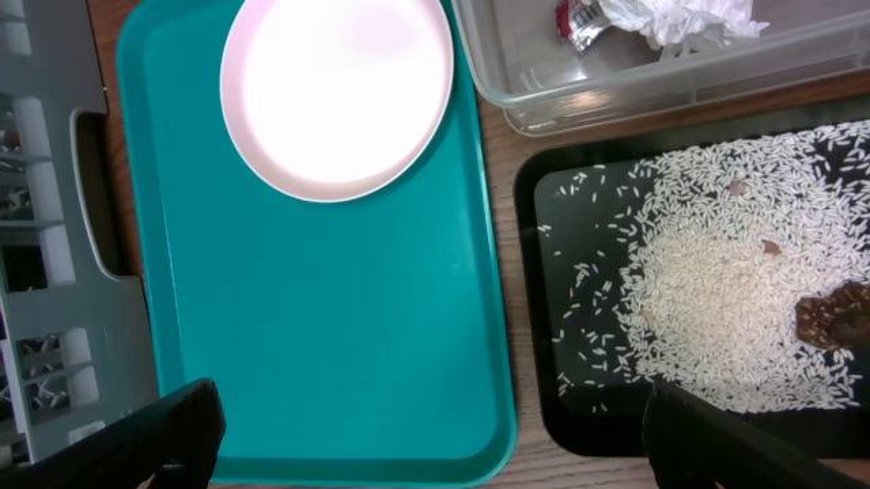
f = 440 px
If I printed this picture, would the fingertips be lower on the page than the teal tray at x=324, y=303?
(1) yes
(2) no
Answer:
(1) yes
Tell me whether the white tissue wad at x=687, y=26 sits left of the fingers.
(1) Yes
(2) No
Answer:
(2) No
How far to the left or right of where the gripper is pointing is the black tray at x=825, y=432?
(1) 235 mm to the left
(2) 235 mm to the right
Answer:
(2) 235 mm to the right
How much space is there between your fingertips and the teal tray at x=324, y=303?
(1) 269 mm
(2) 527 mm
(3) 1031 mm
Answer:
(1) 269 mm
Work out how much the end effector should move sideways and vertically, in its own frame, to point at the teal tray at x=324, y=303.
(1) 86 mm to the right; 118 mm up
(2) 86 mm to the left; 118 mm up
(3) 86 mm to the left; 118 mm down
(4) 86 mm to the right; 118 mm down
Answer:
(3) 86 mm to the left; 118 mm down
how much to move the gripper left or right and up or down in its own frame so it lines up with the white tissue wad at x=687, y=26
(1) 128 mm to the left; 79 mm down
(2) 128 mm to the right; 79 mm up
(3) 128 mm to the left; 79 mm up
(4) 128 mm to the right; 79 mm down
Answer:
(2) 128 mm to the right; 79 mm up
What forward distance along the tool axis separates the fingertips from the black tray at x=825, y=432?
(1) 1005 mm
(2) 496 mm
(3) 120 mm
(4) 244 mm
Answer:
(3) 120 mm
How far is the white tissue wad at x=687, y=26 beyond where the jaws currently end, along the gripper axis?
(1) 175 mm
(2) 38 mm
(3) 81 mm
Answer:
(1) 175 mm
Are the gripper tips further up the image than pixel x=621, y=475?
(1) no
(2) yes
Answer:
(2) yes
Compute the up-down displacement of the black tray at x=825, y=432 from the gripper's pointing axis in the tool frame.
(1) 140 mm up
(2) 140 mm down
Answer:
(2) 140 mm down
